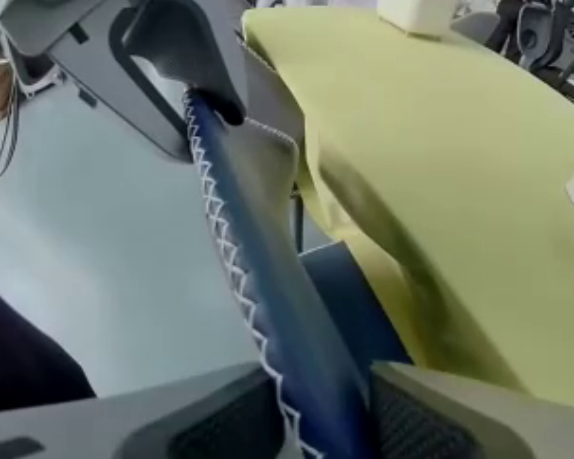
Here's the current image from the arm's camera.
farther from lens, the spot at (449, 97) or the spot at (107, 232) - the spot at (107, 232)
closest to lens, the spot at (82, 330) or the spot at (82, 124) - the spot at (82, 330)
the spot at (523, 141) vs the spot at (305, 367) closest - the spot at (305, 367)
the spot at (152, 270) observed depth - 1125 mm
